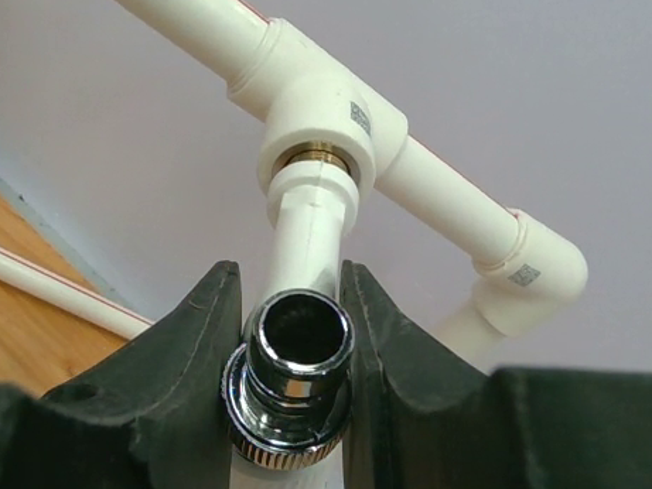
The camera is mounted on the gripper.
**What's the range from the camera to the spot at pixel (364, 6)?
1: 461 mm
2: 312 mm
3: 212 mm
4: 680 mm**
1: 461 mm

**How far back from the lens is the spot at pixel (521, 330)?
1: 882 mm
2: 161 mm
3: 284 mm
4: 500 mm**
3: 284 mm

**How much depth separates the spot at pixel (383, 307) from the spot at pixel (0, 369)?
1: 361 mm
2: 254 mm**
1: 361 mm

**Does the camera see the spot at pixel (269, 467) at a greater distance than the spot at pixel (64, 286)?
1: No
2: Yes**
1: No

**How far from the spot at pixel (383, 307) is the spot at pixel (521, 330)?
1: 186 mm
2: 40 mm
3: 67 mm
4: 111 mm**
1: 186 mm

**does the spot at pixel (211, 486) exceed 200 mm in distance from the camera
1: Yes
2: No**
2: No

**How long would a straight line from the spot at pixel (269, 467) to the spot at pixel (0, 369) be?
1: 451 mm
2: 230 mm**
1: 451 mm

